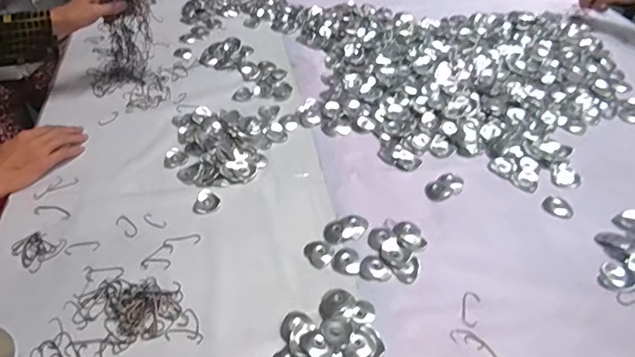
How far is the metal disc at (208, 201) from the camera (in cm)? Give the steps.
Opposite edges: (209, 189), (198, 214)
Real size ≈ 3.7 cm
Size in the image = √((209 − 198)² + (214 − 189)²) = 27 px
Focal length ≈ 470 px
Distance = focal length × real size / size in the image = 470 × 3.7 / 27 = 64.4 cm
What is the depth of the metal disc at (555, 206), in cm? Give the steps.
Opposite edges: (543, 200), (573, 215)
Real size ≈ 4.6 cm
Size in the image = √((573 − 543)² + (215 − 200)²) = 34 px
Distance = focal length × real size / size in the image = 470 × 4.6 / 34 = 63.6 cm
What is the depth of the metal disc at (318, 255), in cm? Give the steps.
Opposite edges: (303, 253), (333, 253)
Real size ≈ 3.7 cm
Size in the image = 333 − 303 = 30 px
Distance = focal length × real size / size in the image = 470 × 3.7 / 30 = 58.0 cm
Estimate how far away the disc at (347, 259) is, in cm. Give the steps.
Opposite edges: (345, 247), (345, 275)
Real size ≈ 3.4 cm
Size in the image = 275 − 247 = 28 px
Distance = focal length × real size / size in the image = 470 × 3.4 / 28 = 57.1 cm
